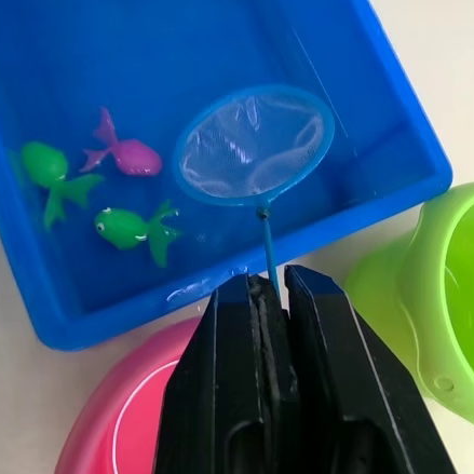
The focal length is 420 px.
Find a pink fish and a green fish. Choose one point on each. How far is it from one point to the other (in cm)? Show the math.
Pink fish: at (135, 159), depth ≈ 21.1 cm
Green fish: at (121, 228), depth ≈ 19.8 cm
Offset across the image ≈ 3.5 cm
Depth offset = 21.1 - 19.8 = 1.3 cm
Straight-line distance = √(offset across the image² + depth offset²) = √(3.5² + 1.3²) = 3.7 cm
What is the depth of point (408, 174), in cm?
21.7
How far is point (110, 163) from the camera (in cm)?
21.6
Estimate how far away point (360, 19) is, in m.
0.22
